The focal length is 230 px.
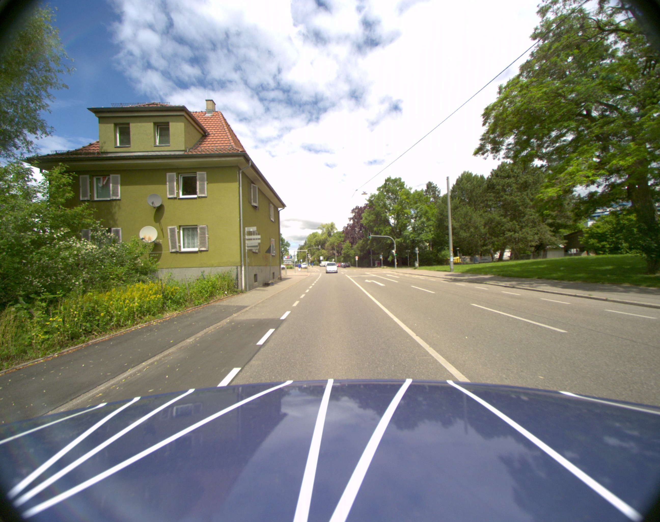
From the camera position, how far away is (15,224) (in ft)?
15.7

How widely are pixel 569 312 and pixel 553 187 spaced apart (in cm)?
768

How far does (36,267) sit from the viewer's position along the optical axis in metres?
4.89

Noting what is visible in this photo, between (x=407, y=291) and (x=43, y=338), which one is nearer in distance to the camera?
(x=43, y=338)

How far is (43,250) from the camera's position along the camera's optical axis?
5602 mm

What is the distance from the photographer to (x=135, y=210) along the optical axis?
11.8 metres

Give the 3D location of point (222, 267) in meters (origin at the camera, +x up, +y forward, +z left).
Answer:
(-0.18, 11.78, 5.51)

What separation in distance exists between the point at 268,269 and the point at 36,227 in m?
11.9

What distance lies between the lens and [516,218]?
3377 centimetres

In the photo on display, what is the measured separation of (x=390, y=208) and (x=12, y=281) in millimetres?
49510

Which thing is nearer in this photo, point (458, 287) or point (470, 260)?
point (458, 287)

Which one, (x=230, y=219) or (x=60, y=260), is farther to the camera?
(x=230, y=219)

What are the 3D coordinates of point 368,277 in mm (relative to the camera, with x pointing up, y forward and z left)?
(-1354, 23069, -3647)

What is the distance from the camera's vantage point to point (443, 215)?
127 feet

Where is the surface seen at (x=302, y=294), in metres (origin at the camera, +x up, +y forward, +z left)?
(-1.63, 12.46, 1.57)

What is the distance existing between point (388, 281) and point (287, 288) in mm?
7860

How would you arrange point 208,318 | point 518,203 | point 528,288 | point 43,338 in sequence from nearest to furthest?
point 43,338 < point 208,318 < point 528,288 < point 518,203

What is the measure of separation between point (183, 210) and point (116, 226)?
3.50 metres

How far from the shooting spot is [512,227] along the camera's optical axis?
109ft

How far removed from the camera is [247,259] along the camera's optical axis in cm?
1237

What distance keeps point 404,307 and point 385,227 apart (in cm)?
4135

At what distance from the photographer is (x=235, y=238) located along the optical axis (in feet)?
38.6

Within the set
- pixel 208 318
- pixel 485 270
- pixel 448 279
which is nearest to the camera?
pixel 208 318
